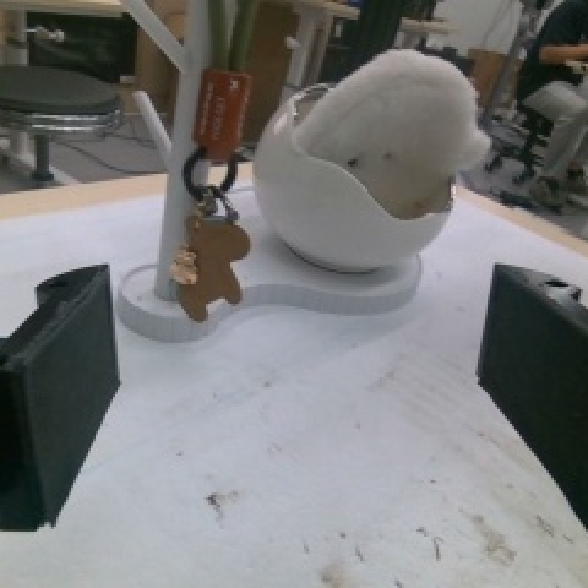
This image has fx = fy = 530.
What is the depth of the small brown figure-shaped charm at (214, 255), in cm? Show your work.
True size ≈ 5.1 cm
Edges: (204, 320), (220, 221)
Apparent size = √((220 - 204)² + (320 - 221)²) = 100 px
Depth = focal length · true size / apparent size = 530 · 5.1 / 100 = 27.0 cm
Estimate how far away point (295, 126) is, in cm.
32.3
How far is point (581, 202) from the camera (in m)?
3.109
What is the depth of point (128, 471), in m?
0.205
